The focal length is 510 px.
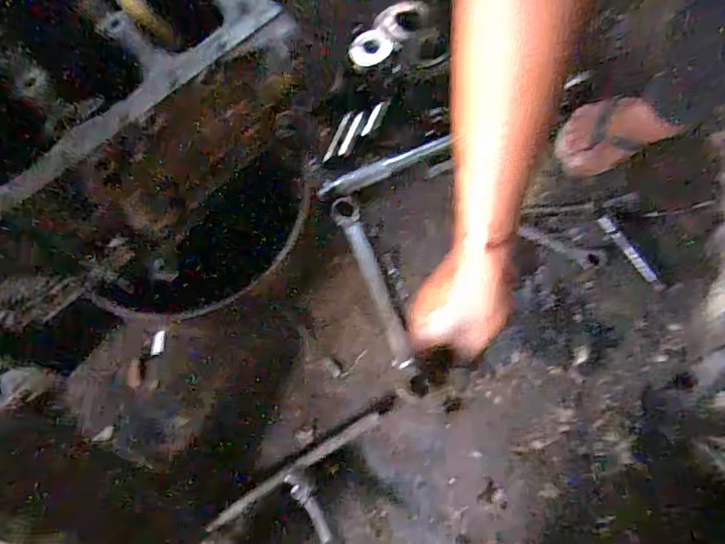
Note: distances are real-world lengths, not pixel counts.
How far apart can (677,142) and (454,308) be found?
53.4 cm

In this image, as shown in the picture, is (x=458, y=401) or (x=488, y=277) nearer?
(x=488, y=277)

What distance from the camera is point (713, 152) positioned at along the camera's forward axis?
0.674 metres

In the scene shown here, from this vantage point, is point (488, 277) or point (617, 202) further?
point (617, 202)

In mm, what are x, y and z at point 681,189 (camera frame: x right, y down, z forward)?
(434, -112, 691)

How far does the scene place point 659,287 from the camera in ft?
2.284

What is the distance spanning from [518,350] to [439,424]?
14.7 centimetres

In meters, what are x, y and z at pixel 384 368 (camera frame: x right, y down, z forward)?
(0.029, 0.129, 0.678)

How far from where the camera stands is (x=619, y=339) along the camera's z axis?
0.673 metres

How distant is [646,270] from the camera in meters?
0.702

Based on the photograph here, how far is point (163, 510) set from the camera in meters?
0.597

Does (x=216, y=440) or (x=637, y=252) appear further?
(x=637, y=252)

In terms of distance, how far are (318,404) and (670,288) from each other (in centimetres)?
49.9

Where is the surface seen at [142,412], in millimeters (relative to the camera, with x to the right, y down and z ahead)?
(-300, 192, 694)

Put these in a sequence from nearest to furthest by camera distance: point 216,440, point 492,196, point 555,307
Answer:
point 492,196
point 216,440
point 555,307

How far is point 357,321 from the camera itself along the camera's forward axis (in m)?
0.705

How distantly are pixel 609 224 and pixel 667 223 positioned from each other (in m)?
0.073

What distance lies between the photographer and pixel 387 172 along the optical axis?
0.753 metres

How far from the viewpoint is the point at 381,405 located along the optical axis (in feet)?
2.181

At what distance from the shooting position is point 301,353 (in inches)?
26.99

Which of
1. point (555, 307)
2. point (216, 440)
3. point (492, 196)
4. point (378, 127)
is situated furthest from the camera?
point (378, 127)

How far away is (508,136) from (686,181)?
508mm

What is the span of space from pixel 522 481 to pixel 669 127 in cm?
52.4
